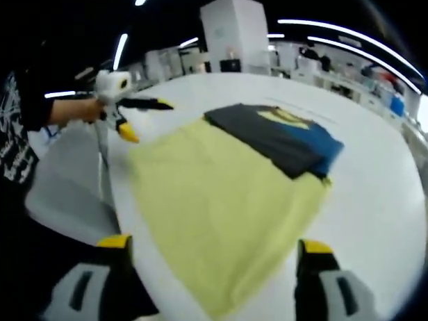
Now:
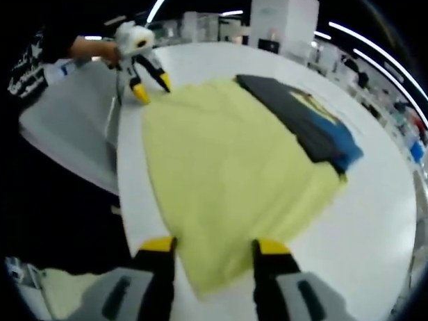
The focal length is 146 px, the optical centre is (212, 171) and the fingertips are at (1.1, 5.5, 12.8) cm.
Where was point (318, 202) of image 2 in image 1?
[305, 216]
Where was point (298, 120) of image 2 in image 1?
[270, 141]
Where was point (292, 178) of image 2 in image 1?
[274, 203]
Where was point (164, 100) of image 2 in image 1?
[143, 158]
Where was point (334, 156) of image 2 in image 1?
[313, 163]
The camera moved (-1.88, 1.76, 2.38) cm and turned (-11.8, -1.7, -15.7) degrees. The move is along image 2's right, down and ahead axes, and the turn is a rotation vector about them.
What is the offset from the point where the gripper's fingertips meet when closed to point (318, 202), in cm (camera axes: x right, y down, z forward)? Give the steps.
Match in image 1: (305, 216)
Lens distortion: too large to triangulate
Estimated depth ≈ 13.6 cm
Right of the camera ≈ 12.5 cm
Down from the camera ≈ 3.6 cm
Offset = (right, down, depth) - fingertips = (12.5, 3.6, 13.6) - (1.1, 5.5, 12.8) = (11.4, -1.9, 0.8) cm
Is that point where the fingertips would close? no
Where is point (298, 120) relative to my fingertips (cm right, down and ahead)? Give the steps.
Match in image 1: (270, 141)
Lens distortion: too large to triangulate
Estimated depth ≈ 22.5 cm
Right of the camera ≈ 16.0 cm
Down from the camera ≈ -9.6 cm
Offset = (right, down, depth) - fingertips = (16.0, -9.6, 22.5) - (1.1, 5.5, 12.8) = (14.9, -15.1, 9.7) cm
Is that point where the fingertips would close? no
